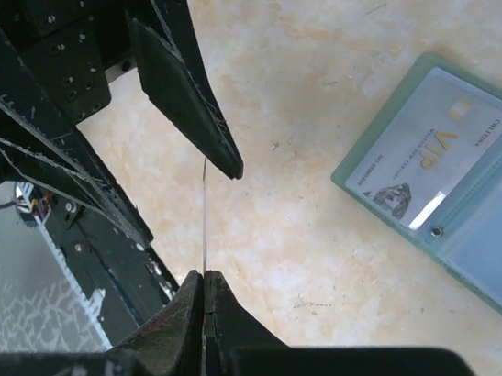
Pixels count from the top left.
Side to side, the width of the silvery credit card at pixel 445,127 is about 58 mm.
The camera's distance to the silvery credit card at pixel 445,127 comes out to 248 mm.
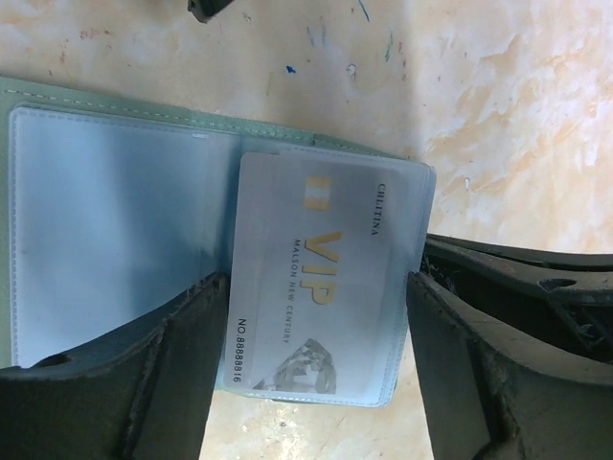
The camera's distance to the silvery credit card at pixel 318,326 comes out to 146 mm.
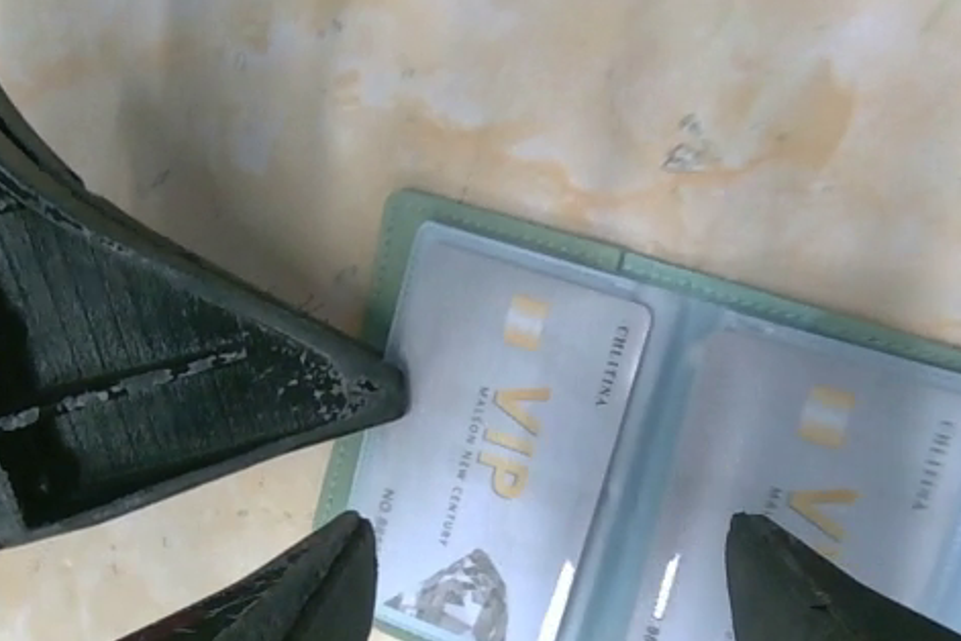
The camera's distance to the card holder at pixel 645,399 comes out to 184 mm.
